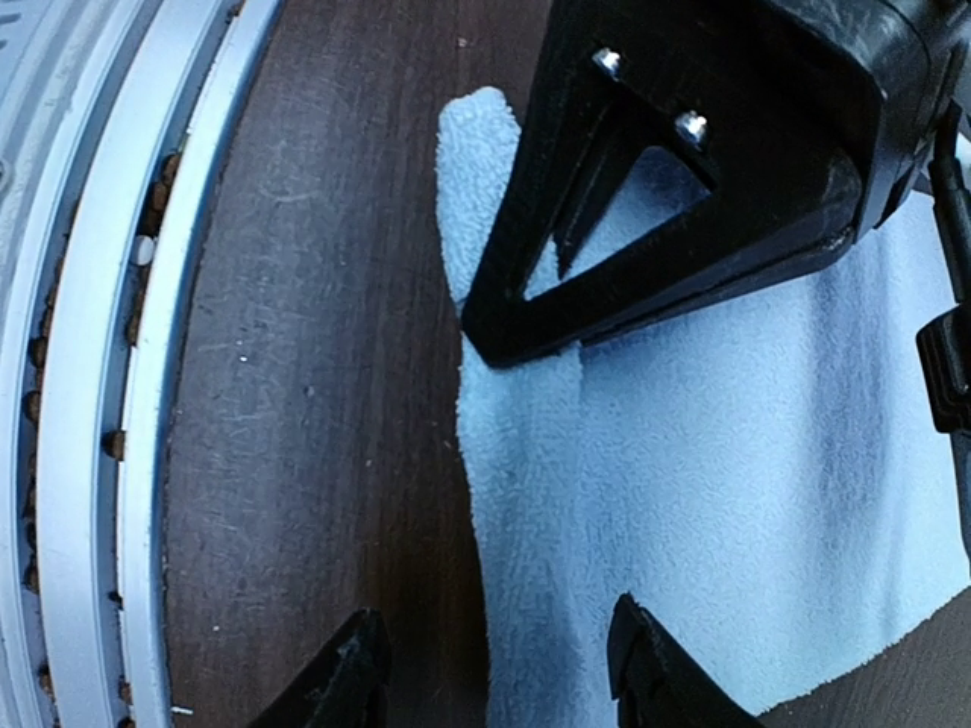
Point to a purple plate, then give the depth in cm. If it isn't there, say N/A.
N/A

